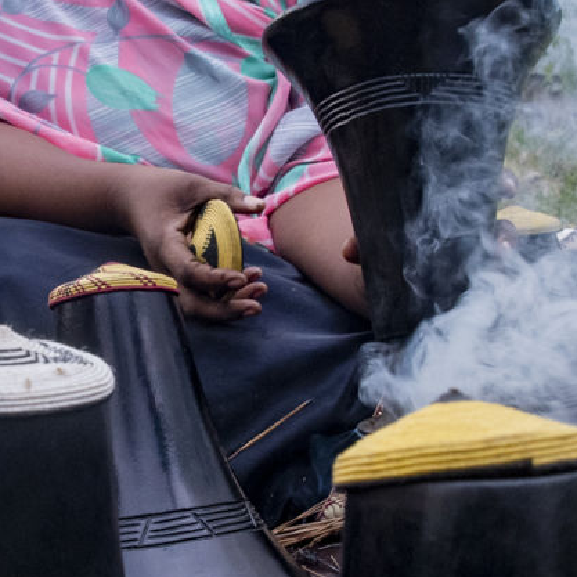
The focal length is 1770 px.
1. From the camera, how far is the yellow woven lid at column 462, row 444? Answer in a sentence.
The yellow woven lid at column 462, row 444 has a depth from the camera of 0.79m.
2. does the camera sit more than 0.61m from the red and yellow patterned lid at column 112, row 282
yes
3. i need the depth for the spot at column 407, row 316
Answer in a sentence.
The spot at column 407, row 316 has a depth from the camera of 1.32m.
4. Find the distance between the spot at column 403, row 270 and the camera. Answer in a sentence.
The spot at column 403, row 270 lies at roughly 1.30m from the camera.
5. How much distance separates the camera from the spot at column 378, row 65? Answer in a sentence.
The spot at column 378, row 65 has a depth from the camera of 1.23m.
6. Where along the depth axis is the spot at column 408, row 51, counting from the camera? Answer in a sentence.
In this image, the depth of the spot at column 408, row 51 is roughly 1.22m.
